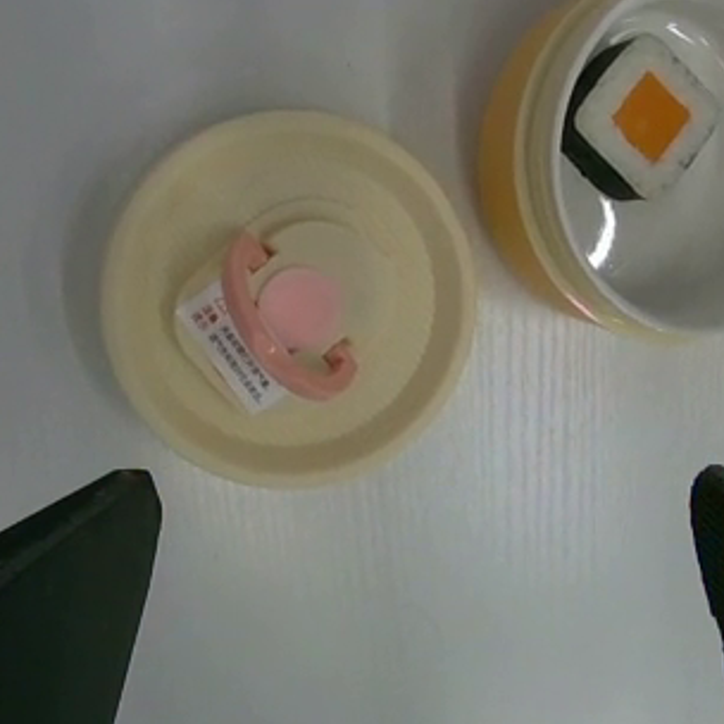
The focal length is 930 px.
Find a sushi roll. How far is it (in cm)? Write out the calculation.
Position in the image: (639, 122)
Opposite edges: (580, 173), (686, 67)
Size in pixels = √((686 − 580)² + (173 − 67)²) = 150 px
Real size ≈ 4.6 cm
Depth = focal length × real size / size in pixels = 930 × 4.6 / 150 = 28.5 cm
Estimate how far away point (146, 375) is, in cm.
27.1
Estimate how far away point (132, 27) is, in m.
0.27
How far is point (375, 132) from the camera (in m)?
0.28
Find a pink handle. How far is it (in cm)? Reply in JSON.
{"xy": [246, 253], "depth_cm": 26.8}
